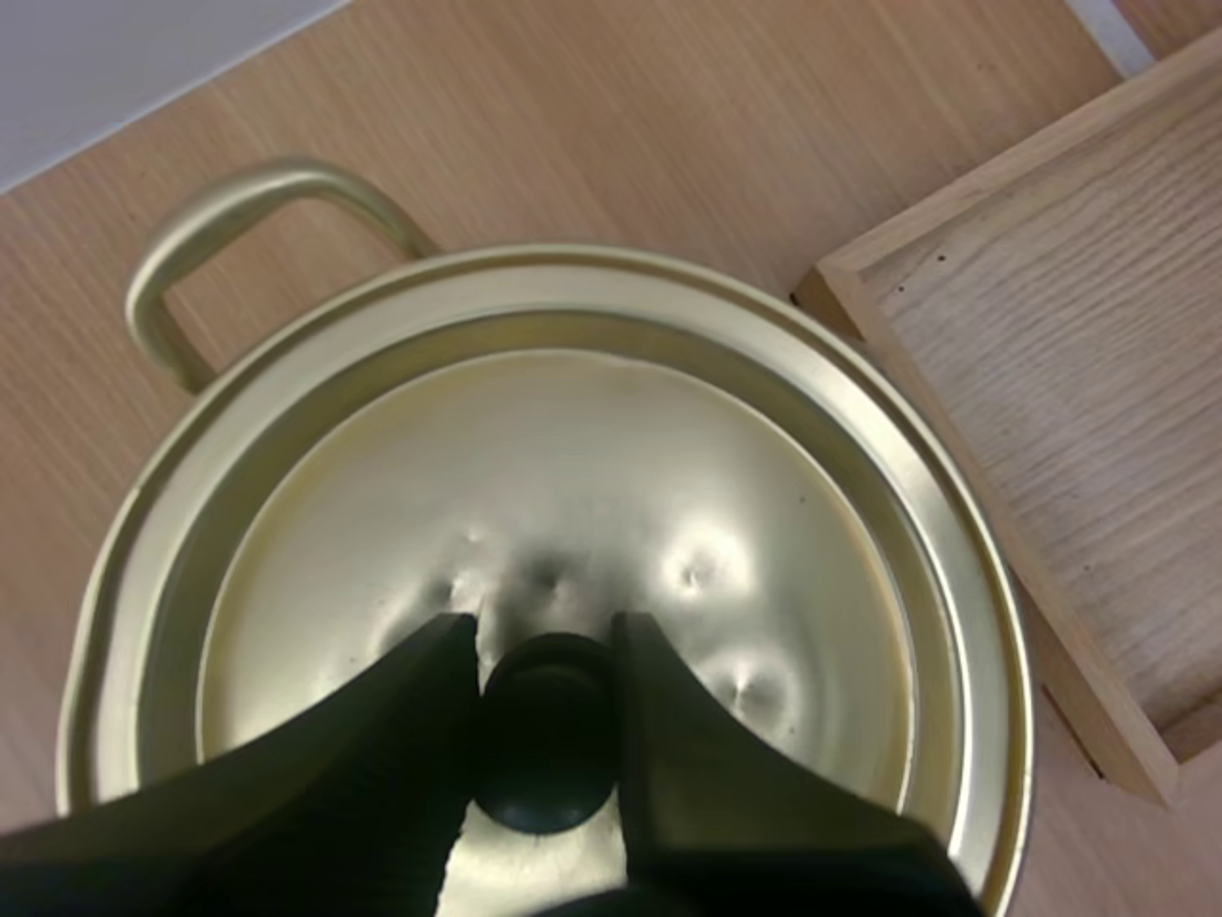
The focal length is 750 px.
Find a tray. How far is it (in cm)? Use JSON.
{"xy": [1041, 300], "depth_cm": 20.8}
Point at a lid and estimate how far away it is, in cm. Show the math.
Location: (537, 438)
Opposite edges: (125, 505), (1012, 601)
Span in the image = √((1012 - 125)² + (601 - 505)²) = 892 px
True span ≈ 16.1 cm
Depth = focal length × true span / span in the image = 750 × 16.1 / 892 = 13.5 cm
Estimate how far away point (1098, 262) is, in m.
0.209
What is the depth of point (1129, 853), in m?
0.200
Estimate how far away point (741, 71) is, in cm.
22.4
